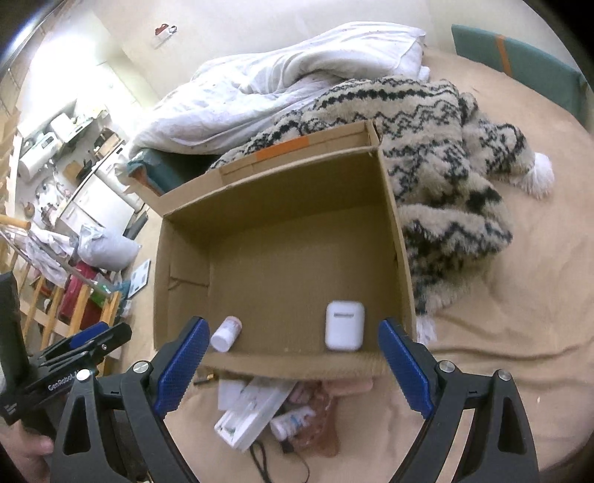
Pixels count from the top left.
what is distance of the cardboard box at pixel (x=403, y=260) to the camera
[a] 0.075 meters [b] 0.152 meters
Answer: [b]
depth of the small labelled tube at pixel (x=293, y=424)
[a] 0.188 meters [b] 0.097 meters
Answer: [a]
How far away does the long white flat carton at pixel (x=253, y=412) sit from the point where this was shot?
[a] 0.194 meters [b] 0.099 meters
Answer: [a]
